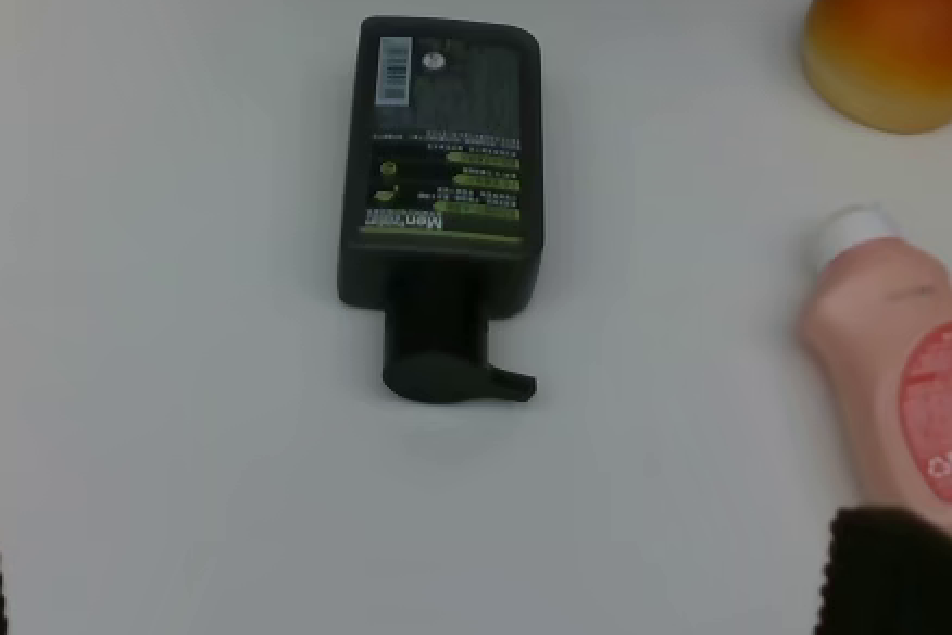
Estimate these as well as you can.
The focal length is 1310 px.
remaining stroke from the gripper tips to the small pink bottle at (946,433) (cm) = 22
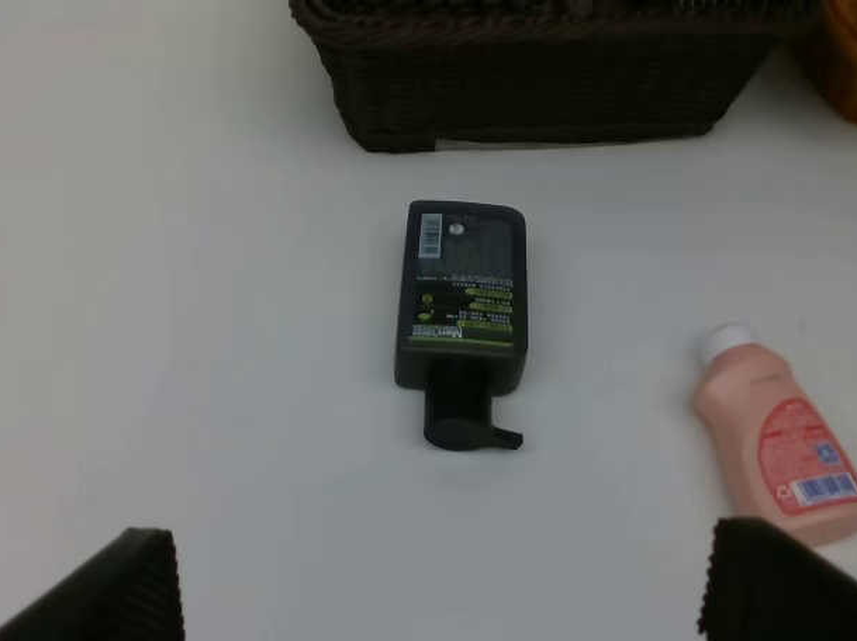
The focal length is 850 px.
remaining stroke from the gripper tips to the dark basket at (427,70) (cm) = 39
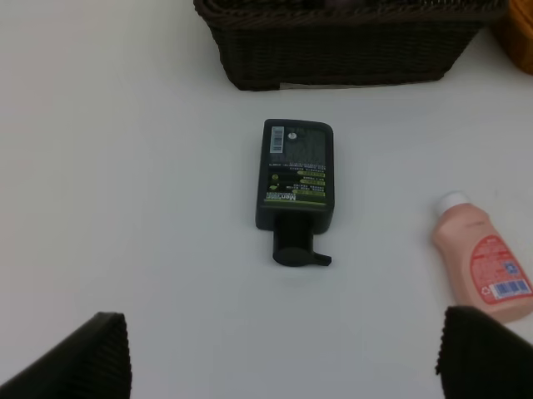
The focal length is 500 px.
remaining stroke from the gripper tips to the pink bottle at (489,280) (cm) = 22
